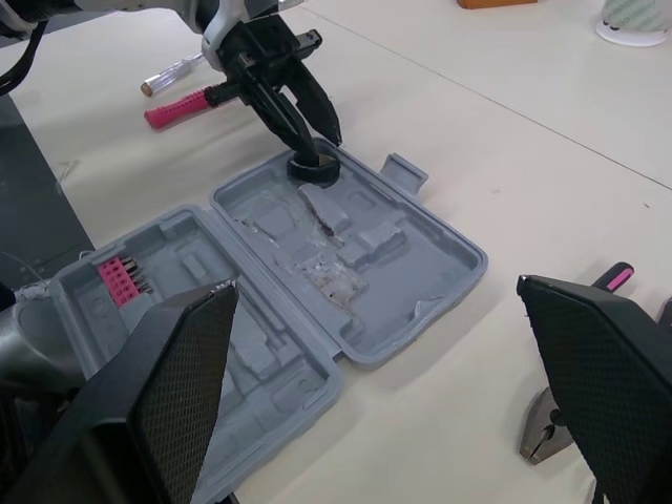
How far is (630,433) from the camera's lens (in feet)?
0.215

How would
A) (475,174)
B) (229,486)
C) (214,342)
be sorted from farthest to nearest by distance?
(475,174)
(229,486)
(214,342)

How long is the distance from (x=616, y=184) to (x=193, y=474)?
391 millimetres

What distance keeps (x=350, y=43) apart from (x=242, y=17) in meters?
0.266

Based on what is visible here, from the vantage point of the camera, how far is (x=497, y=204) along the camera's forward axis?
0.339m

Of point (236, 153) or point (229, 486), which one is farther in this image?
point (236, 153)

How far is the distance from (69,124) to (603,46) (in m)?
0.624

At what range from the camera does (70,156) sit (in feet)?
1.347

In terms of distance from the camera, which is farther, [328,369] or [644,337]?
[328,369]

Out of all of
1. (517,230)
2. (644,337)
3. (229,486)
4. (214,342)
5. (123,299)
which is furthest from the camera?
(517,230)

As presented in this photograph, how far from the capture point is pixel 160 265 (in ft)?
1.007

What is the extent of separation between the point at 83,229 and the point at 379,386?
0.278 meters

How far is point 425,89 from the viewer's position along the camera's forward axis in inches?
17.89

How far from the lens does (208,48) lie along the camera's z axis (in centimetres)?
30.9

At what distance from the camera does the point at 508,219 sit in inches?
12.88

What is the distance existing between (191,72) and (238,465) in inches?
18.01

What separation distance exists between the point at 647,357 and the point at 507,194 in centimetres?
30.4

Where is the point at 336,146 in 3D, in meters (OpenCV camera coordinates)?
(-0.003, -0.093, 0.362)

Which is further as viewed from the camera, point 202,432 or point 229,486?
point 229,486

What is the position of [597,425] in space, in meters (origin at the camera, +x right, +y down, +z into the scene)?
(0.046, 0.031, 0.073)

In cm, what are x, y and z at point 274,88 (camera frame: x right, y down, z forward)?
(-5.3, -13.3, 33.5)

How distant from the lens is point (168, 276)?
11.78 inches

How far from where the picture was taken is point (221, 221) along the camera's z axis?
326mm
